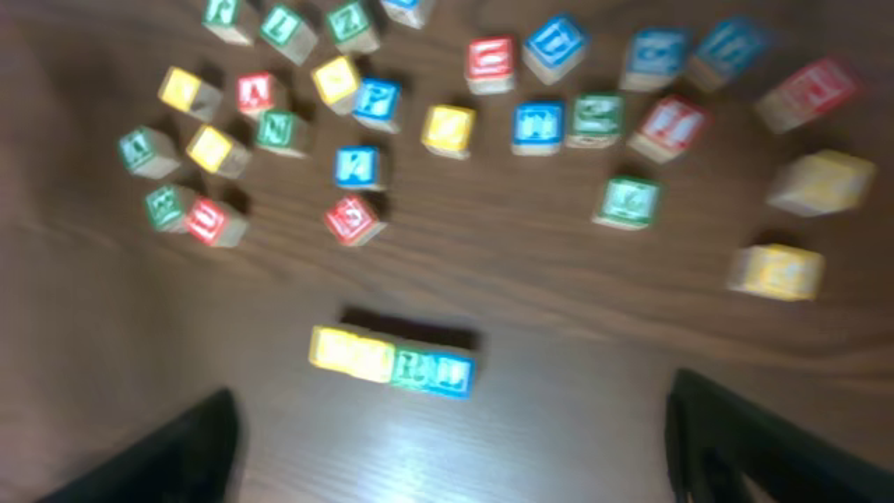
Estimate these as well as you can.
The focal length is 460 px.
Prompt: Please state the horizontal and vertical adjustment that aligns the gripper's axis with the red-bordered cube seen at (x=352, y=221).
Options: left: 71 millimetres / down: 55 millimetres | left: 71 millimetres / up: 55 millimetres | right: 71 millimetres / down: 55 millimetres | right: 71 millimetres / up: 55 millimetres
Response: left: 71 millimetres / down: 55 millimetres

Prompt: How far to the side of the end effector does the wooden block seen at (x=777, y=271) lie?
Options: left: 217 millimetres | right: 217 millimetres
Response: right: 217 millimetres

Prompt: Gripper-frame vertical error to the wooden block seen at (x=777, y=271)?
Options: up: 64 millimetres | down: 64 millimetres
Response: down: 64 millimetres

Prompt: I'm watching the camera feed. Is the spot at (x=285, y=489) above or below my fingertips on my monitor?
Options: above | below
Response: below

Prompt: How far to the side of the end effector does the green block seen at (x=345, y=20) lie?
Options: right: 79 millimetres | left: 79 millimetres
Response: left: 79 millimetres

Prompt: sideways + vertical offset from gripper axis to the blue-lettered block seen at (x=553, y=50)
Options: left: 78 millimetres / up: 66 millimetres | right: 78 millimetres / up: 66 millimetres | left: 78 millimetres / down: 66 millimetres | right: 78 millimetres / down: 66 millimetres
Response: right: 78 millimetres / up: 66 millimetres

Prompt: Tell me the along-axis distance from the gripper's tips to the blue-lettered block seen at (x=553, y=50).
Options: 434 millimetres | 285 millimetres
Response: 285 millimetres

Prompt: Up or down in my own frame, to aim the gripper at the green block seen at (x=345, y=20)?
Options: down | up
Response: up

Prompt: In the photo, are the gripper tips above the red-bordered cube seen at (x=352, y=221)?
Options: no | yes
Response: no

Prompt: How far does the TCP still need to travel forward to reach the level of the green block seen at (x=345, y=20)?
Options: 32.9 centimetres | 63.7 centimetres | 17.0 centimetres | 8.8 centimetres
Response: 32.9 centimetres

